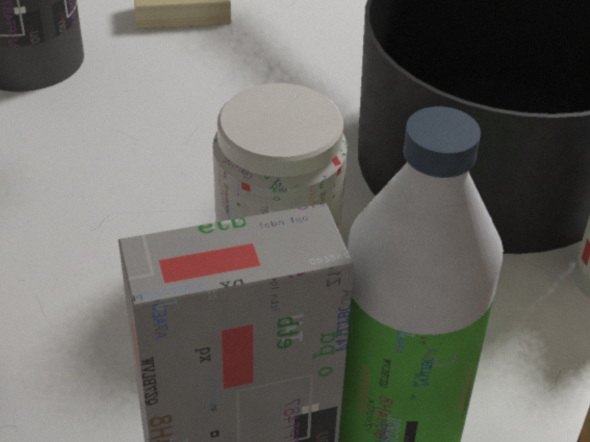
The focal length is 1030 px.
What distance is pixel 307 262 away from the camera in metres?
0.422

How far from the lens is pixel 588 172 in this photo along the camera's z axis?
0.625 meters

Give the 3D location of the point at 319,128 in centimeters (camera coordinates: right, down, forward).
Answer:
(1.4, -5.3, 59.2)

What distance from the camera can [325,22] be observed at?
0.861 metres

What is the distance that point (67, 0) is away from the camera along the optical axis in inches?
29.85

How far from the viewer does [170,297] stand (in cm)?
40.7

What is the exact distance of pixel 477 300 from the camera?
17.40 inches

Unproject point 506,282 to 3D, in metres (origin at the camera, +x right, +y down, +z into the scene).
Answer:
(0.134, 0.039, 0.648)

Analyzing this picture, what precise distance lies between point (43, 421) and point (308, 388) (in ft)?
0.571

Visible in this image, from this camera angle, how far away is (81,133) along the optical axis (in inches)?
29.37

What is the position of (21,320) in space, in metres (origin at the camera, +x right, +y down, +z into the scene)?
(-0.162, 0.059, 0.617)

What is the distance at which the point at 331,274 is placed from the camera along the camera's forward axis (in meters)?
0.422

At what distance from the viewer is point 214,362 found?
1.445 ft
